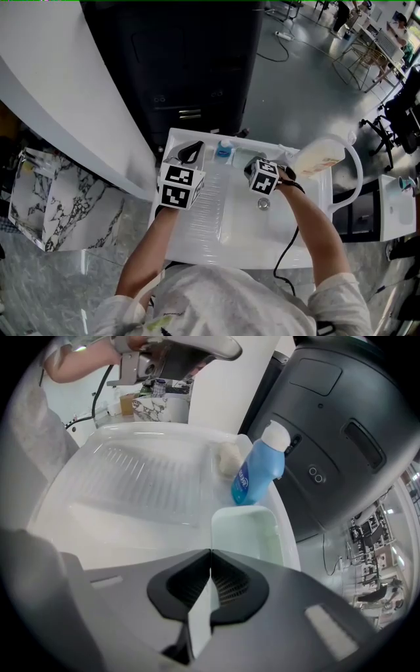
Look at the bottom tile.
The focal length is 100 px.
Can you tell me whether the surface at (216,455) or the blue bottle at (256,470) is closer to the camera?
blue bottle at (256,470)
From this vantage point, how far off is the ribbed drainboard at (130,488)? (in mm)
151
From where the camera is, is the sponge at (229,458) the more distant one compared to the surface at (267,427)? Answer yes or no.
Yes
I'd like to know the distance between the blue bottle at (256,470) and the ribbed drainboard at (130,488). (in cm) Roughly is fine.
21
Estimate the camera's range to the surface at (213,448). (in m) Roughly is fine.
0.22
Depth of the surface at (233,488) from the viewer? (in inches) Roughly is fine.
6
